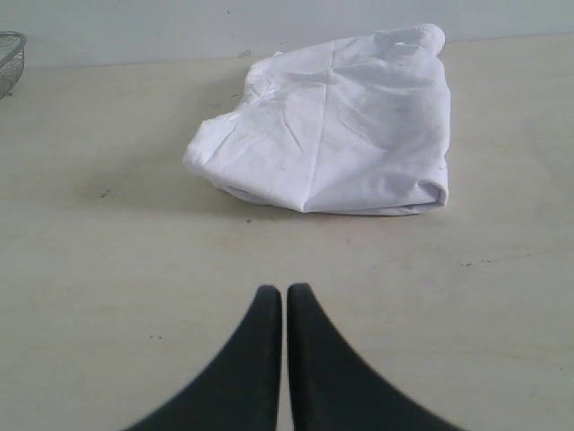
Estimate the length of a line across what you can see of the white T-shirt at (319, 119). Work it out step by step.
Physical size ≈ 21.4 cm
Endpoints: (207, 119), (449, 119)
Apparent size = 449 − 207 = 242 px
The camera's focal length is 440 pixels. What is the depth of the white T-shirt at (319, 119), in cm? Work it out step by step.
Depth = focal length × physical size / apparent size = 440 × 21.4 / 242 = 38.9 cm
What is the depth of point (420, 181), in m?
0.337
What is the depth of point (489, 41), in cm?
58.9
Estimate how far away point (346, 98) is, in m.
0.456
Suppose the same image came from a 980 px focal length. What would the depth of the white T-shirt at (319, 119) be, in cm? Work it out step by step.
Depth = focal length × physical size / apparent size = 980 × 21.4 / 242 = 86.7 cm
